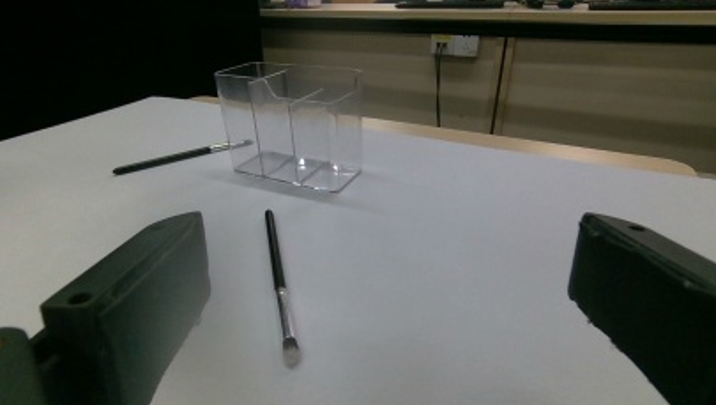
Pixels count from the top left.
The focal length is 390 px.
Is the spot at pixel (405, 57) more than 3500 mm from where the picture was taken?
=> no
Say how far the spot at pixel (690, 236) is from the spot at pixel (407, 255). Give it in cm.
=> 21.2 cm
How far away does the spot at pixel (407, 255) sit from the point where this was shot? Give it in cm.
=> 27.3 cm
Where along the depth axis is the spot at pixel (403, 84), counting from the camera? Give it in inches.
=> 60.9 in
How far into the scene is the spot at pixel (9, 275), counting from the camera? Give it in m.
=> 0.262 m
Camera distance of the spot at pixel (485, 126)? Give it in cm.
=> 150.2 cm
